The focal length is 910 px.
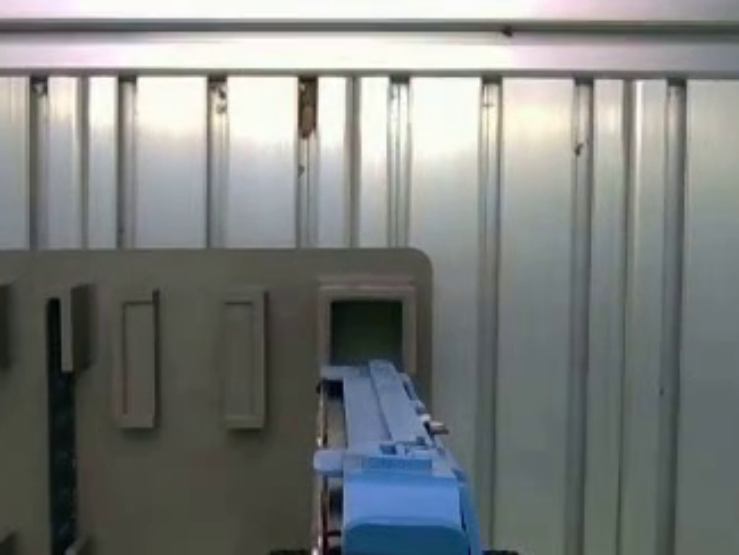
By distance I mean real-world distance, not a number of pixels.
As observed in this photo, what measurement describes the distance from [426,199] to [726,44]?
0.145 meters

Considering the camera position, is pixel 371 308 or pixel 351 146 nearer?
pixel 371 308

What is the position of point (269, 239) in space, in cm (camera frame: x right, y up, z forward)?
(-4.4, 1.7, 39.6)

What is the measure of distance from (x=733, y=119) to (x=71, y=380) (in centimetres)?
30.8

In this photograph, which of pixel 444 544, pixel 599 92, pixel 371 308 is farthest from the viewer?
pixel 599 92

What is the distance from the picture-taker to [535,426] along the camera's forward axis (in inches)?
15.86

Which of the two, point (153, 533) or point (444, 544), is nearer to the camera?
point (444, 544)

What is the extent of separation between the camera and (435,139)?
0.394 metres

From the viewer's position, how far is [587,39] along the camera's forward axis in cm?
39.1

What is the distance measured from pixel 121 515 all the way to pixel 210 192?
0.147 meters

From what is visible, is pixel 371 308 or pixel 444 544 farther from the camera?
pixel 371 308

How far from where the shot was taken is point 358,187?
1.297 ft

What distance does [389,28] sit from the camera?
39.1cm

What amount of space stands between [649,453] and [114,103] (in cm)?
28.1

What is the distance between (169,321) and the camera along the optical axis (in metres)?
0.388

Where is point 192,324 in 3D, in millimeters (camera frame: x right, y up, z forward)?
(-77, -20, 388)

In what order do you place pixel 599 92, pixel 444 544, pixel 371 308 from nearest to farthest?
pixel 444 544 < pixel 371 308 < pixel 599 92

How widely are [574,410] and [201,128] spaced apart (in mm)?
205

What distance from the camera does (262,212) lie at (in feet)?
1.297

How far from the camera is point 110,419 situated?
392 mm

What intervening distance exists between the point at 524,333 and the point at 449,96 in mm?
108

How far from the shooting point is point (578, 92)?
398mm

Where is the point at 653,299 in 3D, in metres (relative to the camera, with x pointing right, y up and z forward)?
(0.124, -0.009, 0.400)
